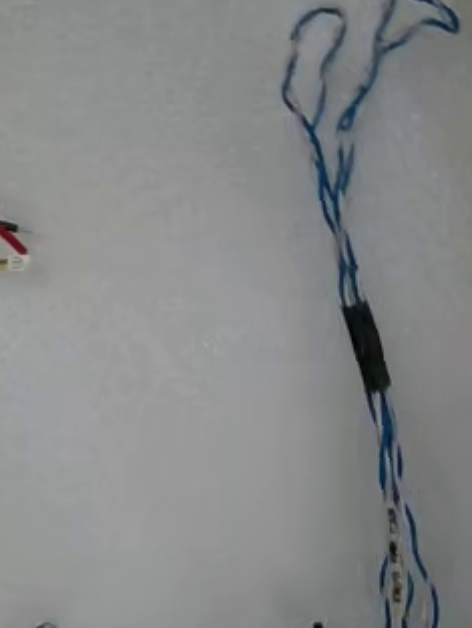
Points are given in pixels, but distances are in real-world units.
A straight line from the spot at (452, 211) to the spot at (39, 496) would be 121 millimeters long.
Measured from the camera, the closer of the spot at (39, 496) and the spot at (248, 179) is the spot at (248, 179).
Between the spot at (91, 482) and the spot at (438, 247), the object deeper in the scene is the spot at (91, 482).
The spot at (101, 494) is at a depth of 197 millimeters.
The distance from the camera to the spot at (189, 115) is 173 millimeters.
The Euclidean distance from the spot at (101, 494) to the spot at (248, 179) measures 85 millimeters.
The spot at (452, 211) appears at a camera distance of 165 millimeters.
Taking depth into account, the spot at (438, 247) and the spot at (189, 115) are 61 millimeters apart.
